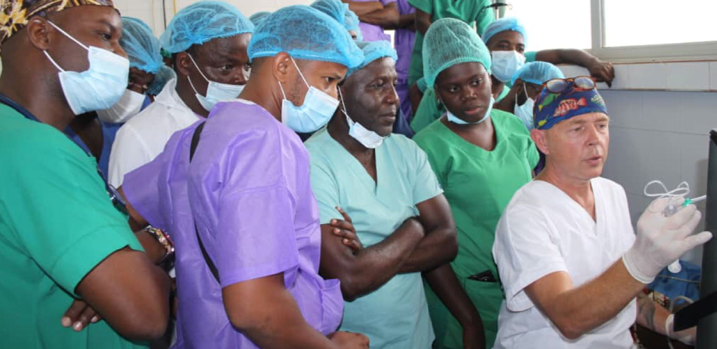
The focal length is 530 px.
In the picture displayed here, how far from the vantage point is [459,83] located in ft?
7.64

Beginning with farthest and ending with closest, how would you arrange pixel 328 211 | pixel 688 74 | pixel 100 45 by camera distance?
pixel 688 74 > pixel 328 211 > pixel 100 45

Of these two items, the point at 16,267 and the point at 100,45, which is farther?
the point at 100,45

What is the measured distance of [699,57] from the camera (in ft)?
8.99

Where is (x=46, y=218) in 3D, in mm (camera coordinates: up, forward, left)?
(-84, 1004, 597)

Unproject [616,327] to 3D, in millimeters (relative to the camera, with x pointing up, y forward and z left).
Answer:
(-432, 1492, -727)

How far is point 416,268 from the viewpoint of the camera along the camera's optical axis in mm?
1825

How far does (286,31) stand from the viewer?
1.38m

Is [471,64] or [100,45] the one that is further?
[471,64]

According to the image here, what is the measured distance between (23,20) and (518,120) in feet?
6.52

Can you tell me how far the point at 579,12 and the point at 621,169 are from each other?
4.02 feet

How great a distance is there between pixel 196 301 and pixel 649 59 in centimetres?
294

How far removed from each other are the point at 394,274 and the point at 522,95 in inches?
68.3

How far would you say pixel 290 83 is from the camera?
1.36 meters

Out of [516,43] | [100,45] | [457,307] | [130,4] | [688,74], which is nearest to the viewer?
[100,45]

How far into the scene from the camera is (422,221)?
1.92 metres

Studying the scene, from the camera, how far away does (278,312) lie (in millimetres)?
1057

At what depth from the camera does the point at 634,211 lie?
3.05 m

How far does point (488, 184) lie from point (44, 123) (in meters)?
1.53

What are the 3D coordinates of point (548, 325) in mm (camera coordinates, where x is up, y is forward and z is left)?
(-426, 1490, -535)

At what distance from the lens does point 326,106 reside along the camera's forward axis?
4.70ft

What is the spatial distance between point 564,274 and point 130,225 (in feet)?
3.90

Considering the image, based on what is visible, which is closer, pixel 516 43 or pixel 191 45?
pixel 191 45
